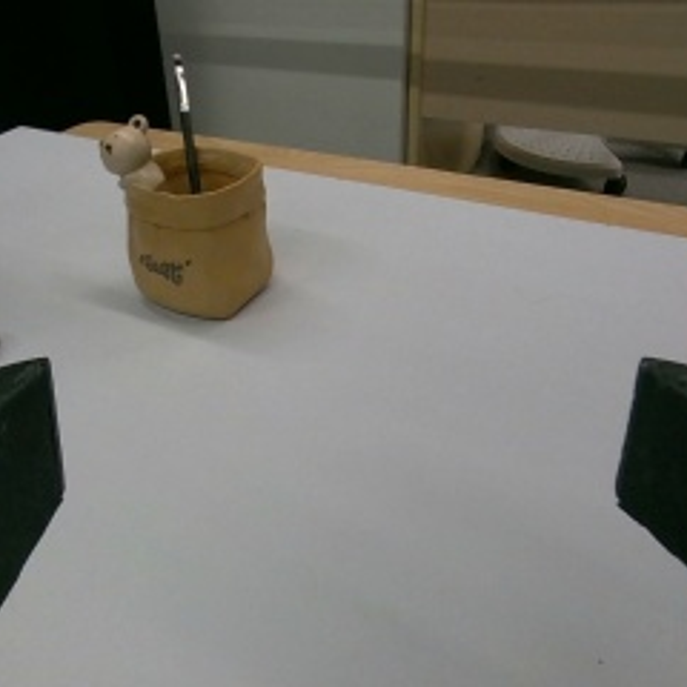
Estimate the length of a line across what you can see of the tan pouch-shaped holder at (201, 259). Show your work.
Real size ≈ 7.4 cm
Edges: (128, 236), (263, 230)
Size in pixels = √((263 − 128)² + (236 − 230)²) = 135 px
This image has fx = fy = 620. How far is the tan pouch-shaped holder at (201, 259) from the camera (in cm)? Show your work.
Depth = focal length × real size ÷ size in pixels = 620 × 7.4 ÷ 135 = 34.0 cm
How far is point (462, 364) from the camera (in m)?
0.306
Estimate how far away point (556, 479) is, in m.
0.245
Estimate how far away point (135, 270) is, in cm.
36.2
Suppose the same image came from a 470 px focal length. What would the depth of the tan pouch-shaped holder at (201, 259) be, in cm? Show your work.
Depth = focal length × real size ÷ size in pixels = 470 × 7.4 ÷ 135 = 25.8 cm
